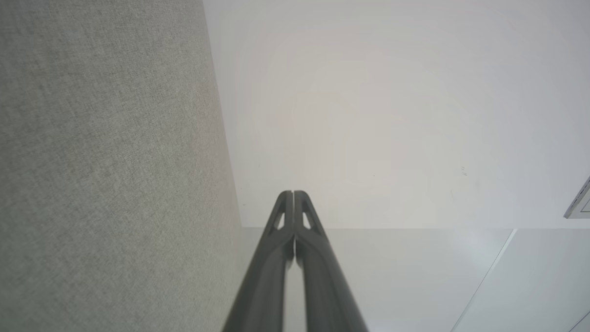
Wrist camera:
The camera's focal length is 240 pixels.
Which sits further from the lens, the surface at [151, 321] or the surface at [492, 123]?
The surface at [492, 123].
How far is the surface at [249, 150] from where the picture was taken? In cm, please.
68.3cm.
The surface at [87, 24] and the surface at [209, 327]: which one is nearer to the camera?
The surface at [87, 24].
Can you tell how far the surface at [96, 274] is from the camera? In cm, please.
16.1cm.
